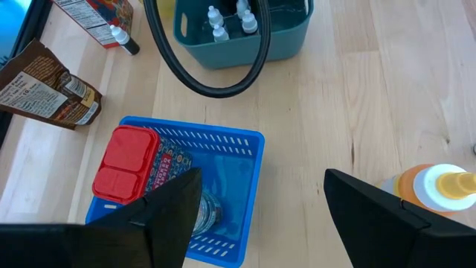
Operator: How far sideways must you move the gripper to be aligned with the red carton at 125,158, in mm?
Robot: 108 mm left
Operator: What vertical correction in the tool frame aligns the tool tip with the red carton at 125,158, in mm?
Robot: 31 mm down
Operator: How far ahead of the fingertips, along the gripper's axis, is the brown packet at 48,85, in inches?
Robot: 6.8 in
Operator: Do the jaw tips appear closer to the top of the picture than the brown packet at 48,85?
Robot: no
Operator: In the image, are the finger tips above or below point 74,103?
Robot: below
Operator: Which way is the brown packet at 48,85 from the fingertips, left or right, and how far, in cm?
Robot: 22.6 cm left
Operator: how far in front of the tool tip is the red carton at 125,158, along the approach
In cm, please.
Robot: 8.8 cm
